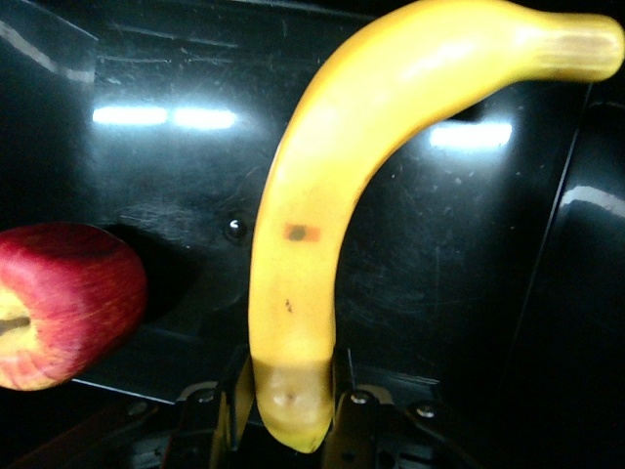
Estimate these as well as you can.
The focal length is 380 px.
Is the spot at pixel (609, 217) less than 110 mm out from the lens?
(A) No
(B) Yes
(A)
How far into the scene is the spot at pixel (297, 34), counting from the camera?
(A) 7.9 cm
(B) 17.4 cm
(B)
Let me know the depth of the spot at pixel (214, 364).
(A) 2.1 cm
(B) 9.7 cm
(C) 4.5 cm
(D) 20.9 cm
(D)
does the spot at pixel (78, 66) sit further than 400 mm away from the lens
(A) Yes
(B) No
(B)
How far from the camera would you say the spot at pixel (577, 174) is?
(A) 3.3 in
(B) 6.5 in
(B)
